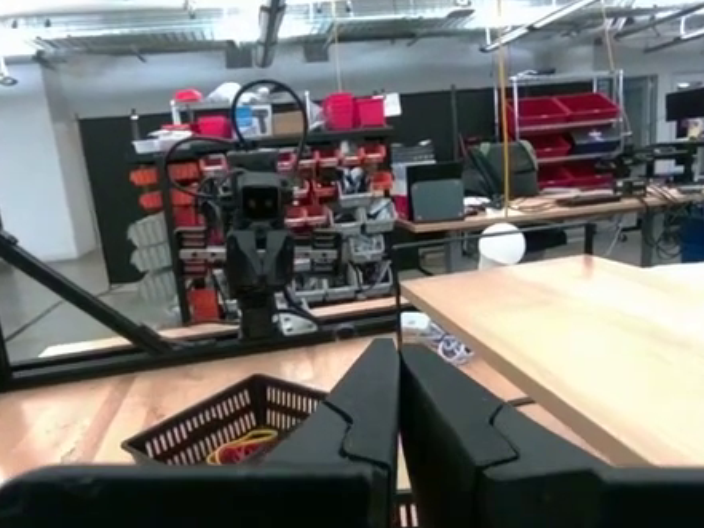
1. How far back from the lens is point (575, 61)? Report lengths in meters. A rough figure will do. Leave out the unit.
4.8
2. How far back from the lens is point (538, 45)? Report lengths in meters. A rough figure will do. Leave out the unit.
4.7
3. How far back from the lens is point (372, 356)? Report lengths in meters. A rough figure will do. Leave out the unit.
0.1
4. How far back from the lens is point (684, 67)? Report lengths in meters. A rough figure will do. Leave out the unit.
4.9
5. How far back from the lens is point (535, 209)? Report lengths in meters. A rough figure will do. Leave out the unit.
2.5
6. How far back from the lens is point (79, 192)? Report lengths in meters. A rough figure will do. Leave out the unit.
4.4
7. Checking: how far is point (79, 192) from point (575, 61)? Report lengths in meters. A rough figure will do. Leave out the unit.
4.6
